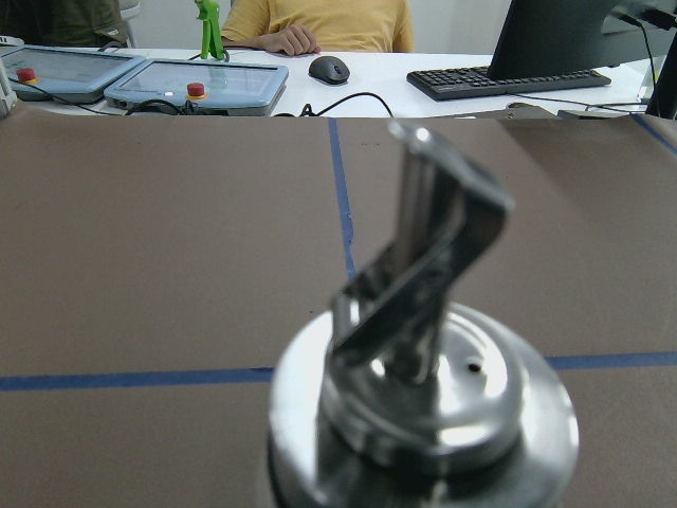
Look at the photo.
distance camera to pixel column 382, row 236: 412mm
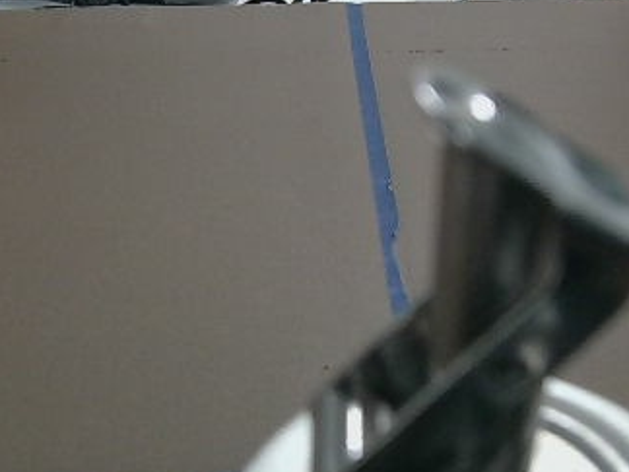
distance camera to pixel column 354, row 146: 470mm
